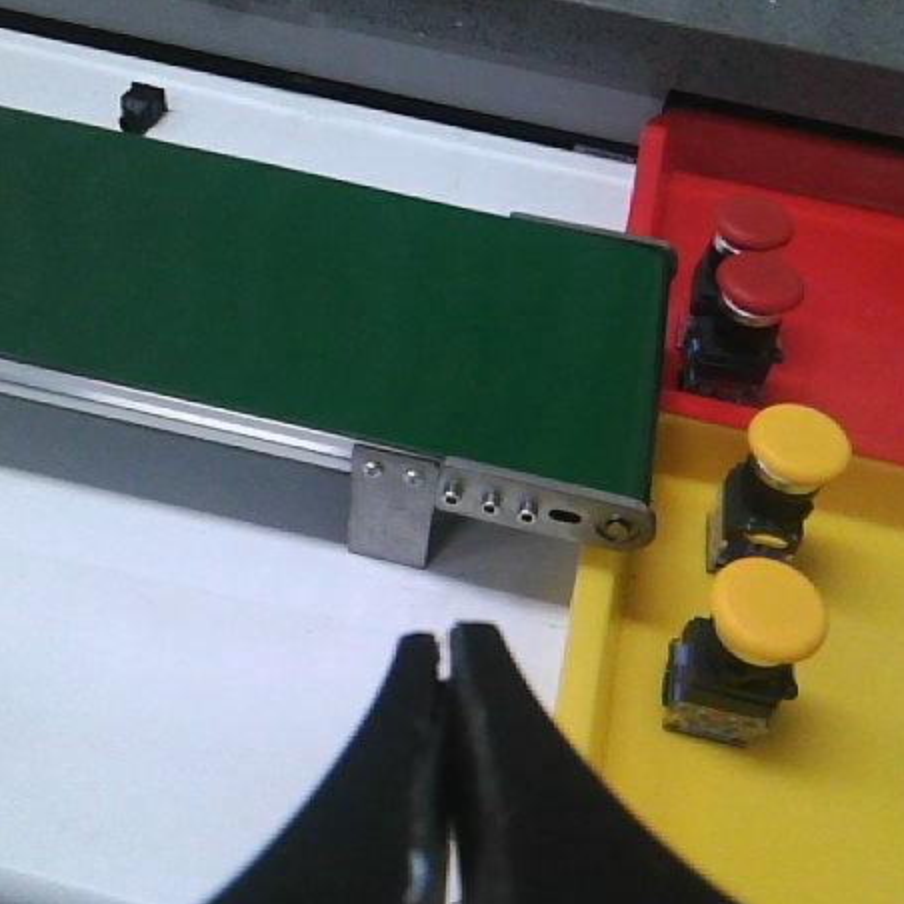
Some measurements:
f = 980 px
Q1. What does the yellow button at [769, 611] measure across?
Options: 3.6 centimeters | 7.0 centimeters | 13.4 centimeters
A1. 3.6 centimeters

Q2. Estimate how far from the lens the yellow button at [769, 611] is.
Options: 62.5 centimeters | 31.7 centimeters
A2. 31.7 centimeters

